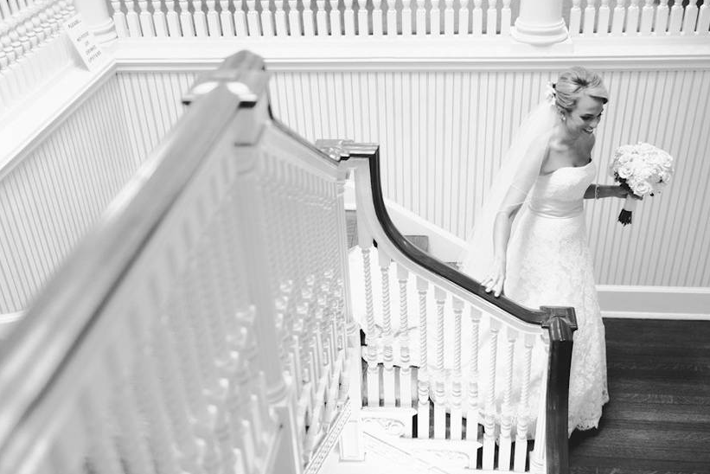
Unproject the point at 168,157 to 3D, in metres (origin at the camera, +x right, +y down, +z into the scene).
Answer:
(-0.34, -0.14, 1.46)

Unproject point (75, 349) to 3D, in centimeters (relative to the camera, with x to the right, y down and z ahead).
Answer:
(-37, 15, 107)

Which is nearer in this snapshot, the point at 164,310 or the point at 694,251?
the point at 164,310

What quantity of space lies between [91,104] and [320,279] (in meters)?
3.43

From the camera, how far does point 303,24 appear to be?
19.9ft

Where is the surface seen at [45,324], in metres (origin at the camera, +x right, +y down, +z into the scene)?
(-0.40, 0.11, 1.05)

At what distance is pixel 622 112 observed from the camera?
18.5ft

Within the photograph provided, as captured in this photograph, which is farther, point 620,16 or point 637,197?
point 620,16

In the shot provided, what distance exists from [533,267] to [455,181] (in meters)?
1.67

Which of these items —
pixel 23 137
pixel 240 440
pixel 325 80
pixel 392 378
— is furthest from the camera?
pixel 325 80

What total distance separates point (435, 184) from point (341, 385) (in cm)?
301

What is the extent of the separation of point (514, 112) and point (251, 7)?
2053mm

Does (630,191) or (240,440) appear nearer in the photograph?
(240,440)

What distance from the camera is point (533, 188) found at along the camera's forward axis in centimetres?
444

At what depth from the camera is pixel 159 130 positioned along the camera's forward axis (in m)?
6.19

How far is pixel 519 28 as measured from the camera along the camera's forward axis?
5.50 metres

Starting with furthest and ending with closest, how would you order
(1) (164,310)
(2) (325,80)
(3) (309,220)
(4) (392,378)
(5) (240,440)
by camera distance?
1. (2) (325,80)
2. (4) (392,378)
3. (3) (309,220)
4. (5) (240,440)
5. (1) (164,310)

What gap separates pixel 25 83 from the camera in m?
5.15

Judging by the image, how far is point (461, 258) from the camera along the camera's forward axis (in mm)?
5173

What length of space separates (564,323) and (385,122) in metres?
2.63

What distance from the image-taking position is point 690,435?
4.97 meters

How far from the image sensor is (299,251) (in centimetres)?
257

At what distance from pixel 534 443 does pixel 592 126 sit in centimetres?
165
